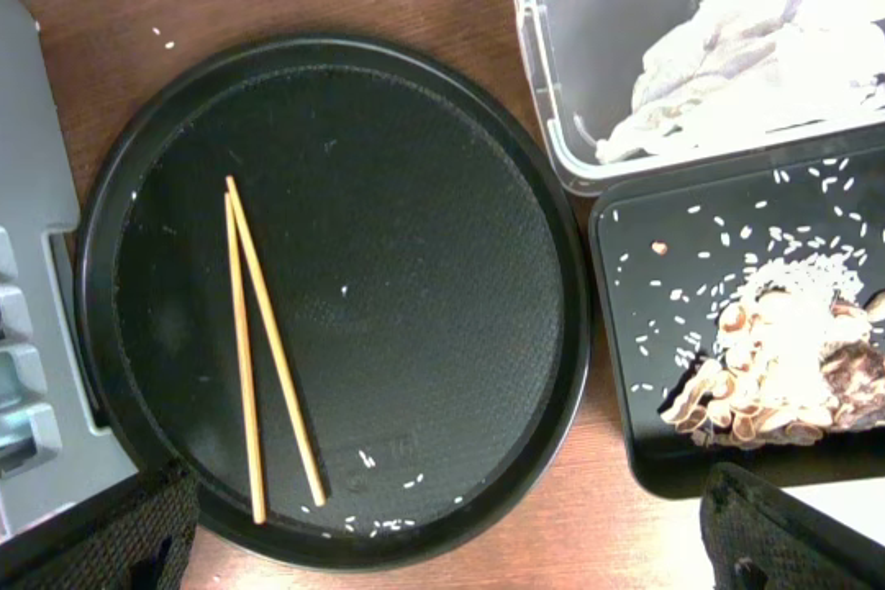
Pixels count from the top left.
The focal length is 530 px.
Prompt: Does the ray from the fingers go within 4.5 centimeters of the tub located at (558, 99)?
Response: No.

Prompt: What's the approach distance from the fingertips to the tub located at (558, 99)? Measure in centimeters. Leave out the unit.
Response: 27.7

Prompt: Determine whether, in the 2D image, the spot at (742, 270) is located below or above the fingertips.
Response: Above.

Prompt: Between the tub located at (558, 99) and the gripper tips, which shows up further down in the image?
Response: The gripper tips.

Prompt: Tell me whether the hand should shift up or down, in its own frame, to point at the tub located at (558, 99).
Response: up

